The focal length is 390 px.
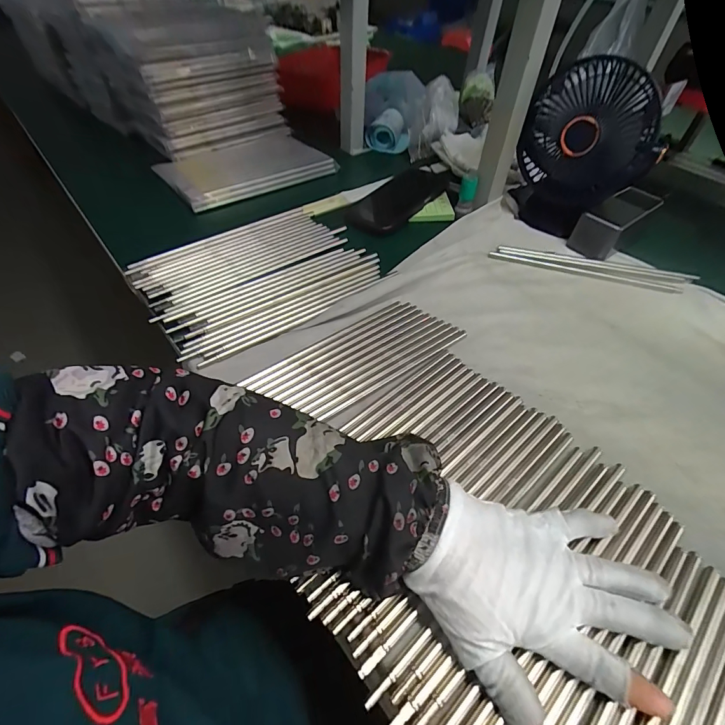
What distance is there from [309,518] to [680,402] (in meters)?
0.363

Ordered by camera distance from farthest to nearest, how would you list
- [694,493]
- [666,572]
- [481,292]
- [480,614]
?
1. [481,292]
2. [694,493]
3. [666,572]
4. [480,614]

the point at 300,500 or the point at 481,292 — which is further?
the point at 481,292

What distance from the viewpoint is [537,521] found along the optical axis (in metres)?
0.257

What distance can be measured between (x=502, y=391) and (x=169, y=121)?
74.1cm

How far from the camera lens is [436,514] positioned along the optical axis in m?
0.222

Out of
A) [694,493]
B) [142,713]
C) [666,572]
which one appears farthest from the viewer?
[694,493]

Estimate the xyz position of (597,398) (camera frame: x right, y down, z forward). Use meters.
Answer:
(0.219, 0.034, 0.364)

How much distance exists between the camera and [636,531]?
27.9 cm

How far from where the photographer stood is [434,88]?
2.185 ft

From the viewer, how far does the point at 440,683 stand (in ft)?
0.715

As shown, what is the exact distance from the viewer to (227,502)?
0.222 metres

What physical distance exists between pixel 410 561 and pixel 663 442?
0.867 ft

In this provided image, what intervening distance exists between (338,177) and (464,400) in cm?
50.0

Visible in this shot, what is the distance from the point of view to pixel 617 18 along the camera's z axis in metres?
0.548

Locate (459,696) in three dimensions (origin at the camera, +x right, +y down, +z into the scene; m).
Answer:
(0.054, 0.185, 0.216)

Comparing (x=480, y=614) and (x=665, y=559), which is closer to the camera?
(x=480, y=614)

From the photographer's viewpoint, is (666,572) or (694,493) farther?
(694,493)

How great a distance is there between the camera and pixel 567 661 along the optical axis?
21.5 centimetres

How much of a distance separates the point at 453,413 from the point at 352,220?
33.6cm

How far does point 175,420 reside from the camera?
0.215m

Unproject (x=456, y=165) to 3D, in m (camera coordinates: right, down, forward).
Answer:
(0.162, -0.341, 0.675)

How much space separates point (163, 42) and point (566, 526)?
0.894 meters
